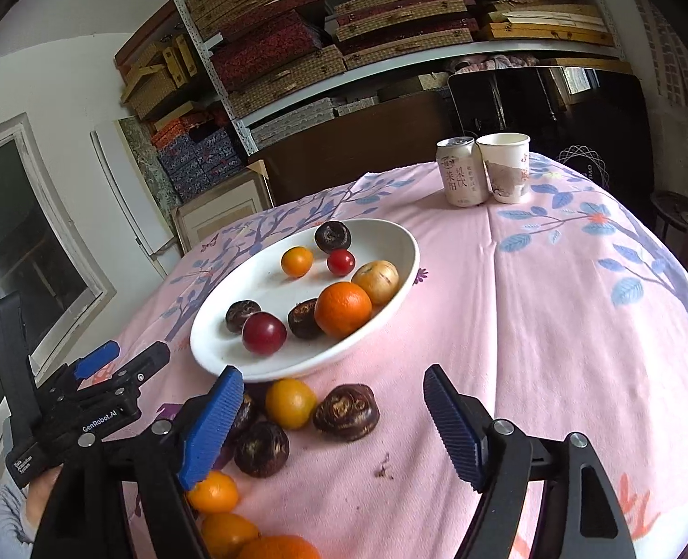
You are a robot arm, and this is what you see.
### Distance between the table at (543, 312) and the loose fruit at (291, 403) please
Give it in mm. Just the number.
198

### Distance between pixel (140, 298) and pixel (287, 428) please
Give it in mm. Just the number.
1447

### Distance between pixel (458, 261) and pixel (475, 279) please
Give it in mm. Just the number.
37

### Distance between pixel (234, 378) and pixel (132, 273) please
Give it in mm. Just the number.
1514

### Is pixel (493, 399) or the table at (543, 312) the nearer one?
pixel (493, 399)

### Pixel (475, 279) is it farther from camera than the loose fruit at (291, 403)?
yes

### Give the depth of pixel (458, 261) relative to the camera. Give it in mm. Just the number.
277

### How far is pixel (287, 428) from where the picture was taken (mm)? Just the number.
190

